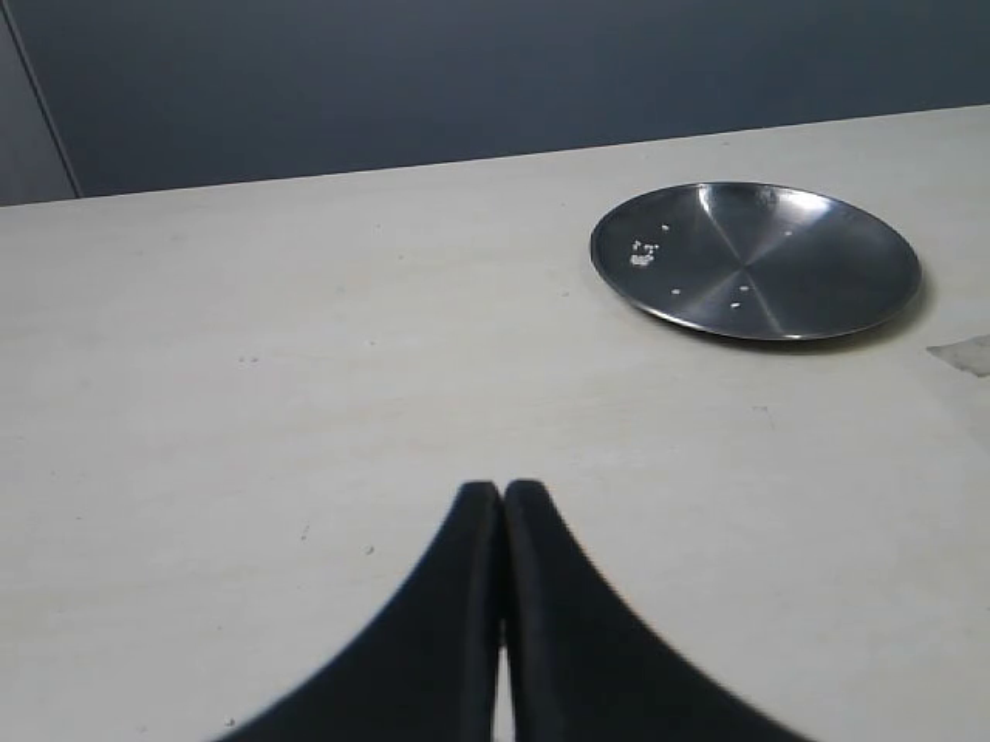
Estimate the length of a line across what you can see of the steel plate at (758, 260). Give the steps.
Real size ~ 19.7 cm
Edges: (593, 262), (919, 262)
Size in pixels = 919 - 593 = 326 px
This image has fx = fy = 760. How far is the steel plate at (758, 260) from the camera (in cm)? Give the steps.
Depth = focal length * real size / size in pixels = 760 * 19.7 / 326 = 45.9 cm
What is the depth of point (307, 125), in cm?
79.9
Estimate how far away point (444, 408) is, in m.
0.40
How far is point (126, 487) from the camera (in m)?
0.36
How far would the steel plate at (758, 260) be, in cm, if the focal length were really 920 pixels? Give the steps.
Depth = focal length * real size / size in pixels = 920 * 19.7 / 326 = 55.6 cm
